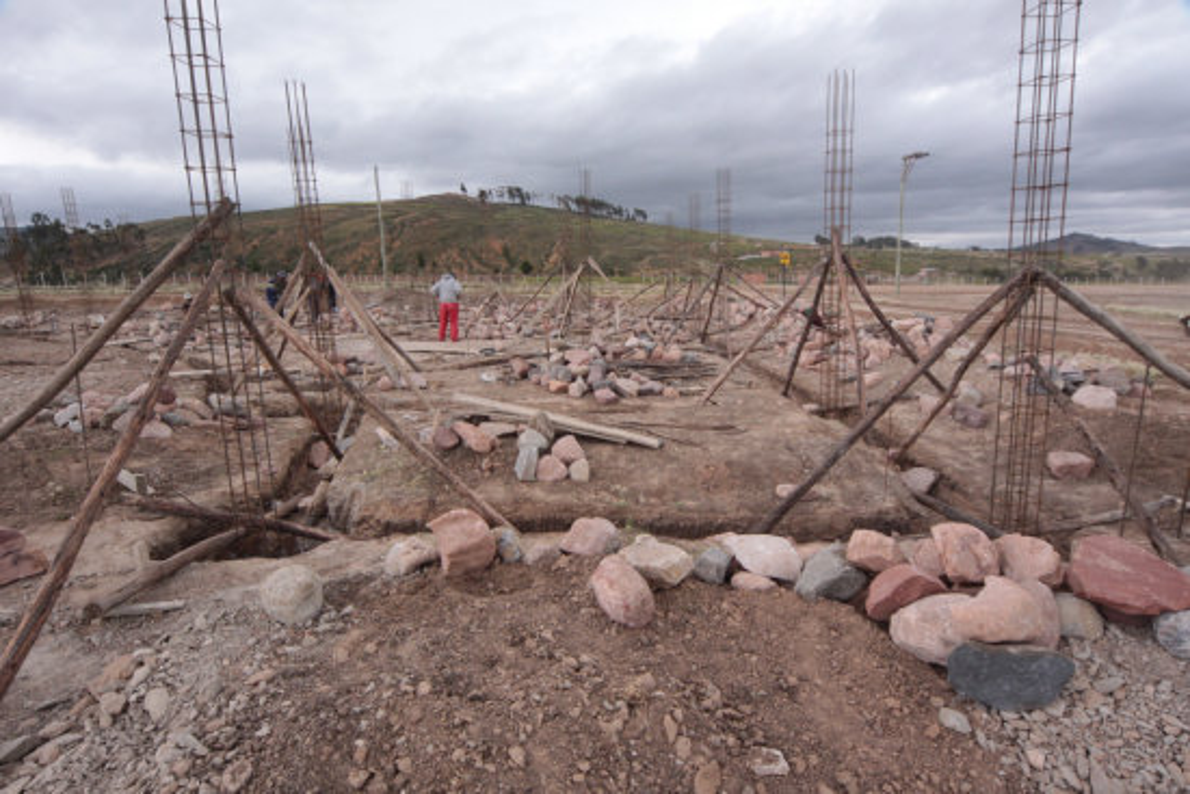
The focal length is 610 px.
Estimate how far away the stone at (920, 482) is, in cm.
585.2
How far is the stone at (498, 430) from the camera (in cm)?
595.3
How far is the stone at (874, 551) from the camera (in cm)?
339.3
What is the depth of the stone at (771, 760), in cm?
227.7
